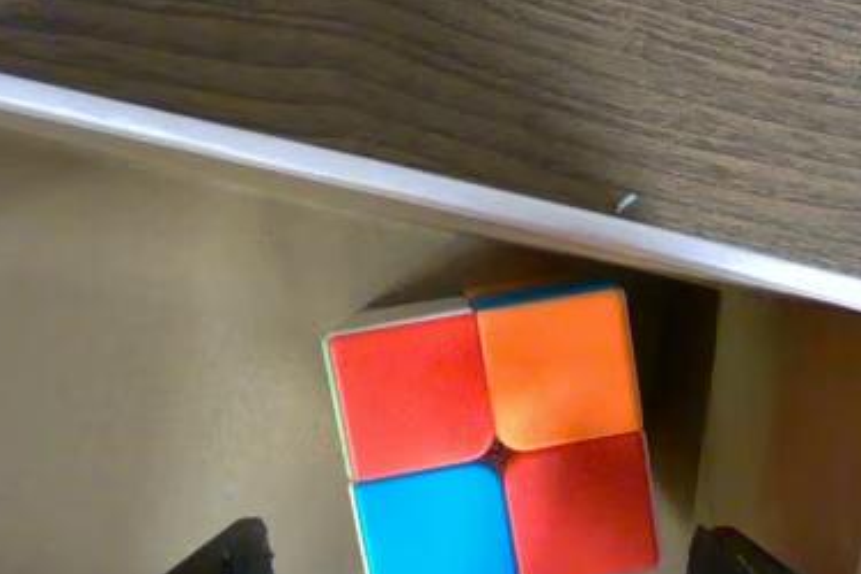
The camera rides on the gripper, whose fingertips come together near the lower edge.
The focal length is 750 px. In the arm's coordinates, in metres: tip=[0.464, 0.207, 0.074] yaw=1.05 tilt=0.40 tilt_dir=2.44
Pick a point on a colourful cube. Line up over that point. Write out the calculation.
Colourful cube: at (412, 402)
Going straight down, the gripper lands at: (476, 492)
Offset right in the image ≈ -0.011 m
Offset up in the image ≈ 0.015 m
Image right, in the arm's axes = (cos(yaw), sin(yaw)) = (cos(1.05), sin(1.05)) = (0.498, 0.867)
Image up, in the arm's axes = (-sin(yaw), cos(yaw)) = (-0.867, 0.498)
Move = offset right · image right + offset up · image up = -0.011 · (0.498, 0.867) + 0.015 · (-0.867, 0.498) = (-0.018, -0.002) m
Goal = tip + move = (0.464, 0.207) + (-0.018, -0.002) = (0.446, 0.205) m
Length of the move = √((-0.018)² + (-0.002)²) = 0.018 m
Lined up before the move (within 0.02 m)? 0.018 < 0.02, so yes
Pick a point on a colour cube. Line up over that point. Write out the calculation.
Colour cube: at (483, 382)
Going straight down, the gripper lands at: (476, 492)
Offset right in the image ≈ 0.001 m
Offset up in the image ≈ 0.018 m
Image right, in the arm's axes = (cos(yaw), sin(yaw)) = (cos(1.05), sin(1.05)) = (0.498, 0.867)
Image up, in the arm's axes = (-sin(yaw), cos(yaw)) = (-0.867, 0.498)
Move = offset right · image right + offset up · image up = 0.001 · (0.498, 0.867) + 0.018 · (-0.867, 0.498) = (-0.015, 0.010) m
Goal = tip + move = (0.464, 0.207) + (-0.015, 0.010) = (0.449, 0.217) m
Length of the move = √((-0.015)² + 0.010²) = 0.018 m
Lined up before the move (within 0.02 m)? 0.018 < 0.02, so yes
